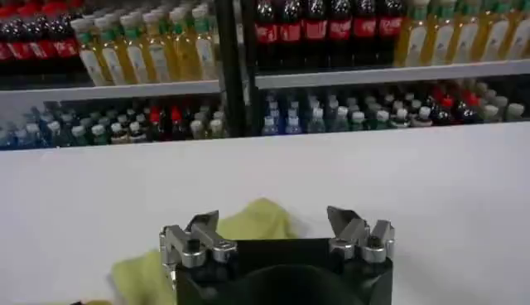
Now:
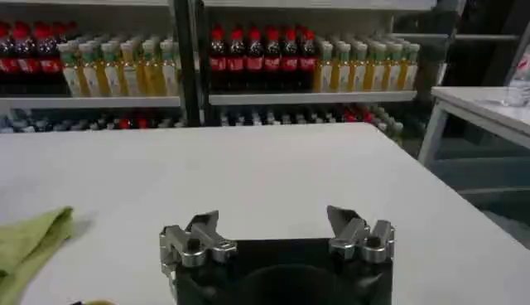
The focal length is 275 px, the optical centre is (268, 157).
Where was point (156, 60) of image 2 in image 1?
[187, 34]
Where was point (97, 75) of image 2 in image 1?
[119, 57]
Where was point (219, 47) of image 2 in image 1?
[268, 10]
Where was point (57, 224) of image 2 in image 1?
out of view
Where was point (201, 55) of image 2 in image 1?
[245, 22]
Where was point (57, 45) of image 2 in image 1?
[71, 23]
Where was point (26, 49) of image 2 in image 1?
[37, 30]
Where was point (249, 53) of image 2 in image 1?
[309, 16]
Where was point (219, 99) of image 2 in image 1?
[268, 82]
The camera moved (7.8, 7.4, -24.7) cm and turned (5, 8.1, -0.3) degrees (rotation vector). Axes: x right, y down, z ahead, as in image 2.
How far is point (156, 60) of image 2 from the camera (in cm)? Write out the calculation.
In image 1: (187, 34)
Lens distortion: small
With the camera's turn undone = (187, 34) rotated by (-5, -8.1, 0.3) degrees = (147, 56)
Disparity in x = 147 − 156 = -9 px, too small to triangulate
Depth by eye ≈ 105.2 cm
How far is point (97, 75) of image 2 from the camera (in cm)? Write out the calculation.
In image 1: (119, 57)
Lens distortion: small
With the camera's turn undone = (119, 57) rotated by (-5, -8.1, 0.3) degrees = (70, 75)
Disparity in x = 70 − 97 = -27 px
Pixels from centre = 70 − 268 = -198 px
Depth = (focal length × move right − pixels from centre × move ahead) ÷ disparity = (275 × 7.8 − (-198) × (-24.7)) ÷ (-27) = (2145 − 4890.6) ÷ (-27) = -2745.6 ÷ (-27) = 101.7 cm
